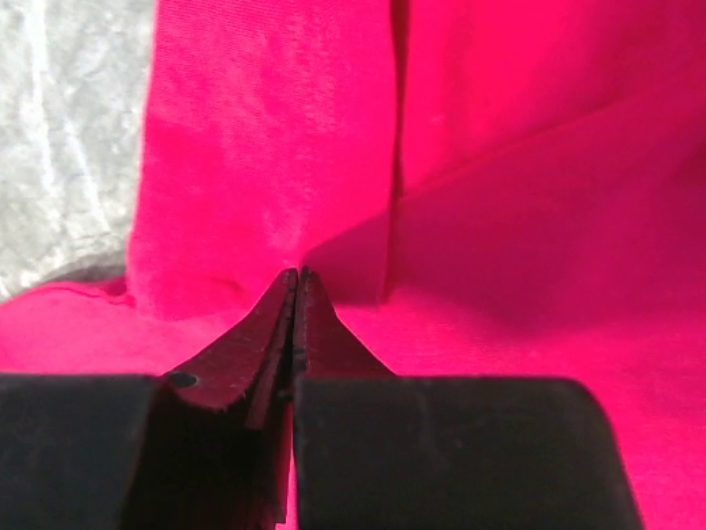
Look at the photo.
Work out how far the gripper fingertips are from the crimson t-shirt near x=525, y=98. Report lengths in mm.
Answer:
~76mm
